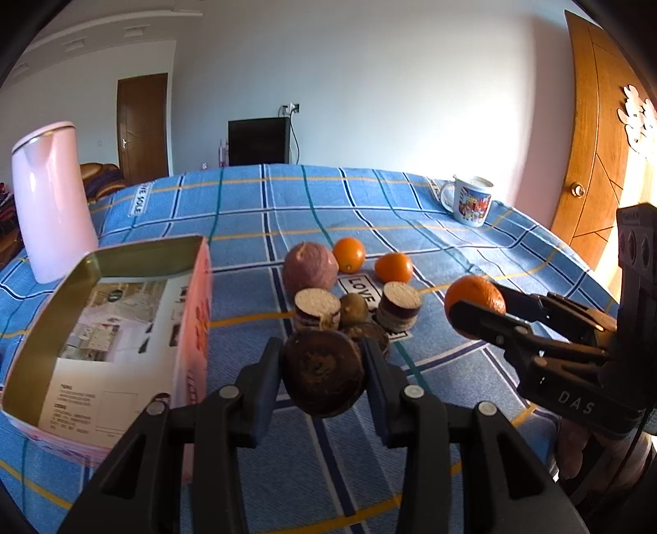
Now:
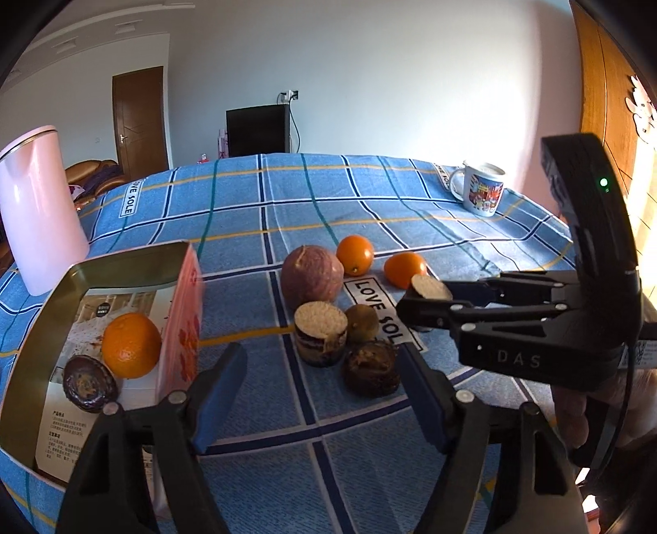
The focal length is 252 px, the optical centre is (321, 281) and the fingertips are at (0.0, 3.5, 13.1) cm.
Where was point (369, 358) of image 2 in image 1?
[359, 334]
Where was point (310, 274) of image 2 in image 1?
[309, 265]
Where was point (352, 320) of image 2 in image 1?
[345, 305]
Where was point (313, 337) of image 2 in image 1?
[311, 315]
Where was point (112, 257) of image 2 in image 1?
[127, 248]
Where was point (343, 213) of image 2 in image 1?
[338, 221]
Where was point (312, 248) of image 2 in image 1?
[311, 244]
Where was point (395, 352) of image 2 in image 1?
[382, 331]
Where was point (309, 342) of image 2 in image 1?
[307, 320]
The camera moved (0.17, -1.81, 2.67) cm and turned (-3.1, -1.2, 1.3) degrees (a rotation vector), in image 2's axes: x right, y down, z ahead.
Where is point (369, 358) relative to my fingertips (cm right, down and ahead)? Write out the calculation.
Match in image 1: (359, 334)
Lens distortion: small
Corrected for the turn = (359, 334) rotated by (3.1, 1.2, -1.3) degrees = (365, 319)
Disparity in y = 319 − 358 = -39 px
Pixels from centre = 319 − 281 = 38 px
Depth = (focal length × move down − pixels from centre × move ahead) / disparity = (252 × (-1.81) − 38 × 2.67) / (-39) = (-456.12 − 101.46) / (-39) = -557.58 / (-39) = 14.3 cm
Right of the camera ≈ 2.9 cm
Down from the camera ≈ 4.6 cm
Offset = (right, down, depth) − fingertips = (2.9, 4.6, 14.3) − (0.0, 3.5, 13.1) = (2.9, 1.1, 1.2) cm
If I closed now, would that point be between the fingertips? maybe
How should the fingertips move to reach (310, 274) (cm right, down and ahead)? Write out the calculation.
Match in image 1: (309, 265)
Lens distortion: small
Corrected for the turn = (309, 265) rotated by (3.1, 1.2, -1.3) degrees = (314, 251)
Disparity in y = 251 − 274 = -23 px
Pixels from centre = 251 − 281 = -30 px
Depth = (focal length × move down − pixels from centre × move ahead) / disparity = (252 × (-1.81) − (-30) × 2.67) / (-23) = (-456.12 − (-80.1)) / (-23) = -376.02 / (-23) = 16.3 cm
Right of the camera = (x − centre x) × depth / focal length = (310 − 321) × 16.3 / 252 = -0.7 cm
Down from the camera = (y − centre y) × depth / focal length = (274 − 281) × 16.3 / 252 = -0.5 cm
Offset = (right, down, depth) − fingertips = (-0.7, -0.5, 16.3) − (0.0, 3.5, 13.1) = (-0.7, -4.0, 3.2) cm
If I closed now, would that point be between the fingertips? no
